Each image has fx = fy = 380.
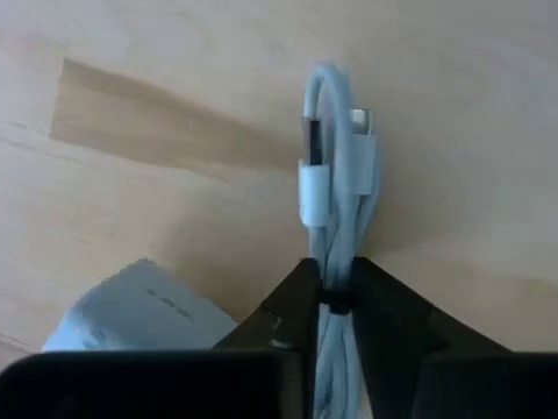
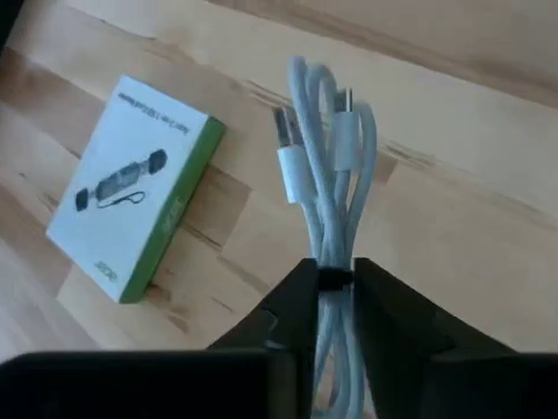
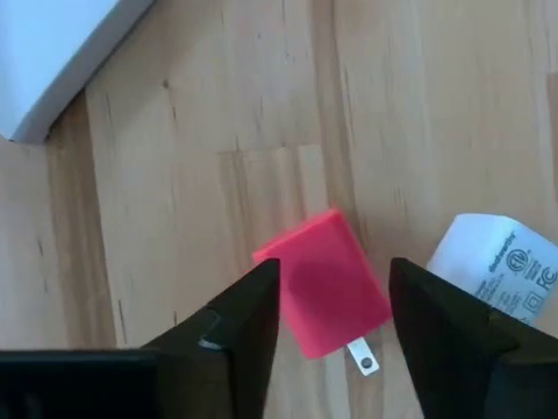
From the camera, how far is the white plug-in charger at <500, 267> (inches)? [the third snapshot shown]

The camera is 4.2 in from the white plug-in charger at <500, 267>.

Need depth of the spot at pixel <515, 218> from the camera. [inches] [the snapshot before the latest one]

Its depth is about 5.5 in.

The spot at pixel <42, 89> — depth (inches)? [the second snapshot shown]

Estimated at 12.3 in.

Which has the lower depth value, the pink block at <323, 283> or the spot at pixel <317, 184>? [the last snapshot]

The pink block at <323, 283> is closer to the camera.

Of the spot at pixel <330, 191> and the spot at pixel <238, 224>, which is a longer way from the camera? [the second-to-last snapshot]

That's the spot at pixel <238, 224>.

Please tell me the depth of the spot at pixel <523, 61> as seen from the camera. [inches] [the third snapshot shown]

Roughly 5.7 in.

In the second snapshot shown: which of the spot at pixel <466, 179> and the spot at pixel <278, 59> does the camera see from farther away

I think the spot at pixel <278, 59>.

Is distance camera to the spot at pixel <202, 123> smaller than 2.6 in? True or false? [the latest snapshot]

False

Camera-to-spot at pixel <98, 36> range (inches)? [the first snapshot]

It's roughly 5.7 in from the lens.

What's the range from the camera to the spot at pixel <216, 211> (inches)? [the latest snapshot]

I'd say 5.9 in.

